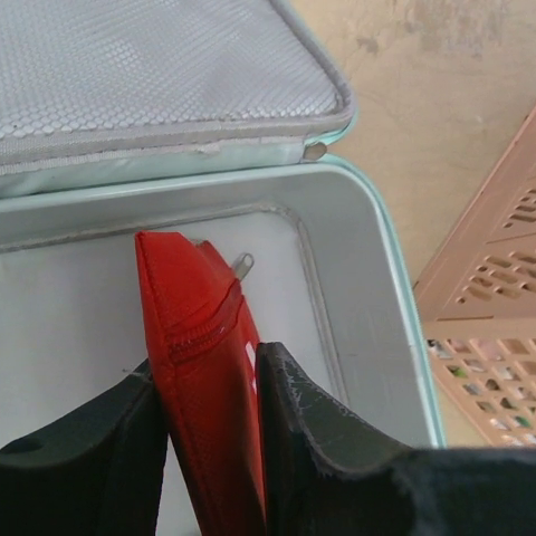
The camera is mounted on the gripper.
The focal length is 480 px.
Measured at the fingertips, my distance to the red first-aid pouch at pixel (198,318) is 29 mm.
